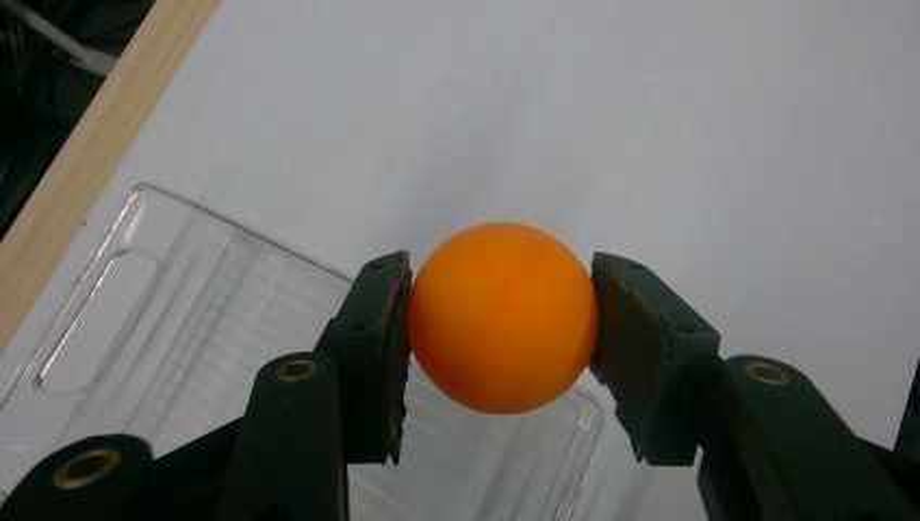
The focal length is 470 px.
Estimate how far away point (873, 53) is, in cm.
25.9
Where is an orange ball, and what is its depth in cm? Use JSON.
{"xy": [502, 300], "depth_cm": 7.7}
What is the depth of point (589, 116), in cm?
28.6
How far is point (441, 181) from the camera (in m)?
0.297
